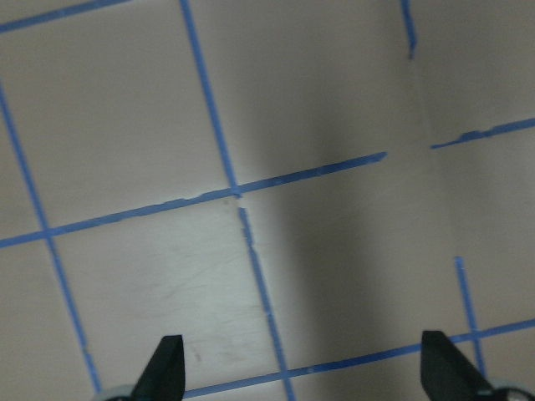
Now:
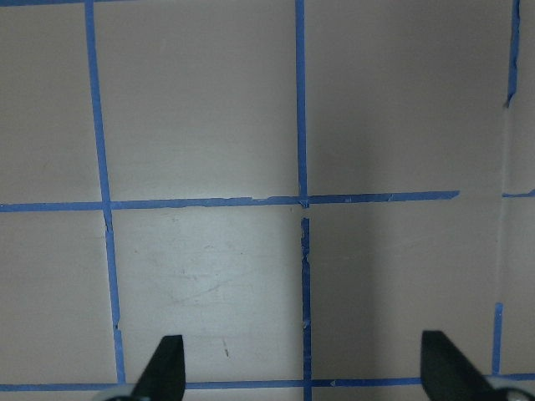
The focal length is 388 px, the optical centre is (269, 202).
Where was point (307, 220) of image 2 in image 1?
[243, 209]
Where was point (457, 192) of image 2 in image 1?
[385, 153]
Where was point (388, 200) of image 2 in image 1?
[320, 173]
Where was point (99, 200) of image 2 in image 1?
[38, 229]
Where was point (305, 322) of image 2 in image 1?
[267, 314]
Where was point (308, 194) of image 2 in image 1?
[238, 183]
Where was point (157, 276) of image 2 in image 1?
[111, 294]
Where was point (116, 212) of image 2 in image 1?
[57, 238]
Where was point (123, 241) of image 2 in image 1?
[70, 266]
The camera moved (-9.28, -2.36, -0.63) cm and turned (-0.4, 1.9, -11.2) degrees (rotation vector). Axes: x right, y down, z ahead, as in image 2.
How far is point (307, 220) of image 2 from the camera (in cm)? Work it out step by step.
Match in image 1: (243, 209)
Lens distortion: small
Corrected for the turn = (243, 209) rotated by (0.4, -1.9, 11.2) degrees = (230, 200)
Parallax in x = 230 - 307 = -77 px
Pixels from centre = 230 - 269 = -39 px
Depth = (focal length · move right - pixels from centre · move ahead) / parallax = (388 · (-9.28) - (-39) · (-0.63)) / (-77) = (-3600.64 - 24.57) / (-77) = -3625.21 / (-77) = 47.1 cm
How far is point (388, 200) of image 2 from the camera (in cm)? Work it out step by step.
Match in image 1: (320, 173)
Lens distortion: small
Corrected for the turn = (320, 173) rotated by (0.4, -1.9, 11.2) degrees = (312, 180)
Parallax in x = 312 - 388 = -76 px
Pixels from centre = 312 - 269 = 43 px
Depth = (focal length · move right - pixels from centre · move ahead) / parallax = (388 · (-9.28) - 43 · (-0.63)) / (-76) = (-3600.64 - (-27.09)) / (-76) = -3573.55 / (-76) = 47.0 cm
